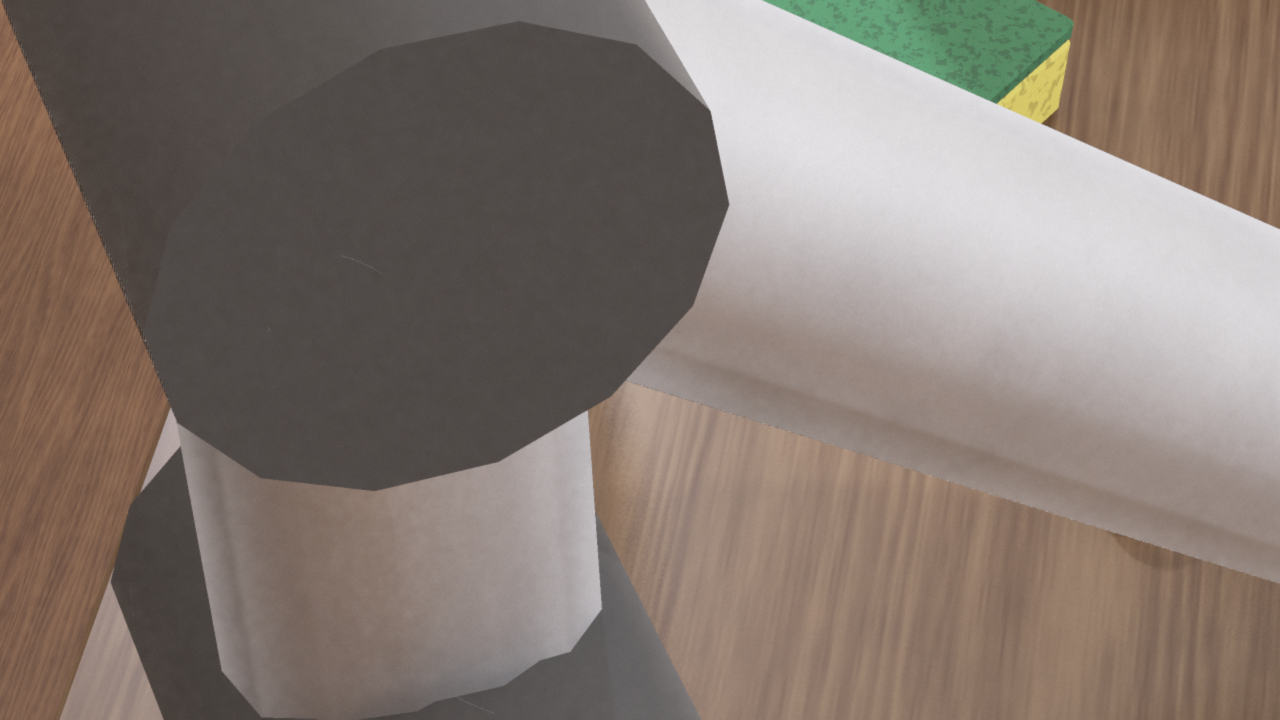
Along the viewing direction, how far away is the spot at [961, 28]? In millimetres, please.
about 1098 millimetres
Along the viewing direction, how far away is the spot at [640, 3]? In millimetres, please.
about 595 millimetres
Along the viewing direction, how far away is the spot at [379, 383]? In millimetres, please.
about 597 millimetres
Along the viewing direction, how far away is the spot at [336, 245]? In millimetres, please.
about 574 millimetres
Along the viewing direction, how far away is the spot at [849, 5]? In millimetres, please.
about 1102 millimetres
